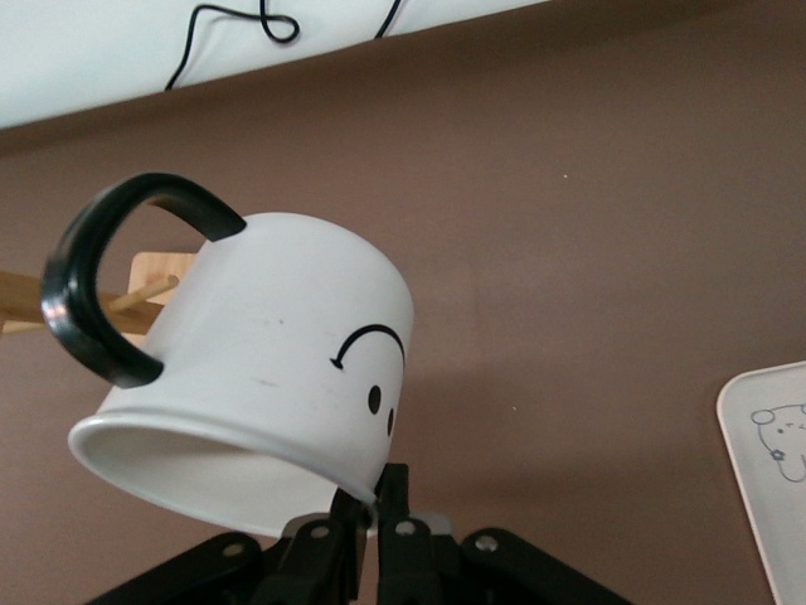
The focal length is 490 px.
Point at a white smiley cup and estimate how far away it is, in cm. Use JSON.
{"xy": [253, 406], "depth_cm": 11.2}
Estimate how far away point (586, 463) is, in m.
0.44
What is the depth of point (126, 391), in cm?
11.4
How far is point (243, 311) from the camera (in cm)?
12.8
